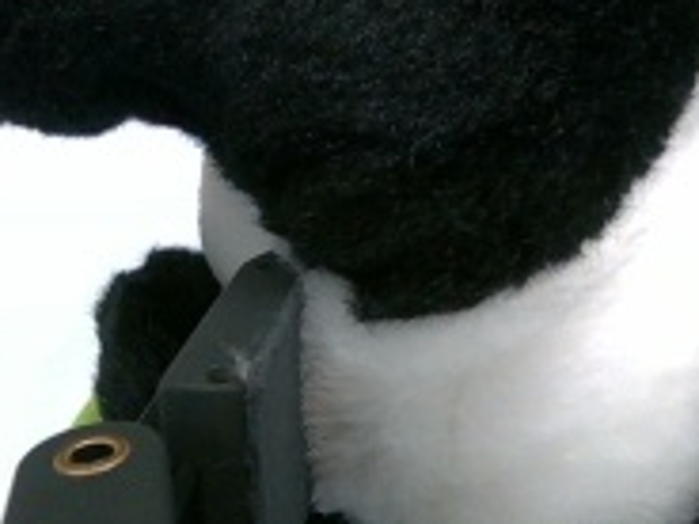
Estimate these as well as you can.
(1) How far does point (457, 476) lie from the point of view of this shot? A rough figure will do.
Solution: 94 mm
(2) Verify: point (47, 267) has smaller depth from the camera than point (457, 510).
Solution: Nope
(3) What's the spatial distance between point (340, 453) and point (457, 476)? A rough figure will do.
Solution: 14 mm
(4) Work out how far point (605, 438) is from the camera's viewpoint. A rough figure will do.
Solution: 89 mm
(5) distance from point (343, 241) to point (457, 510)? A rough figure will do.
Solution: 38 mm
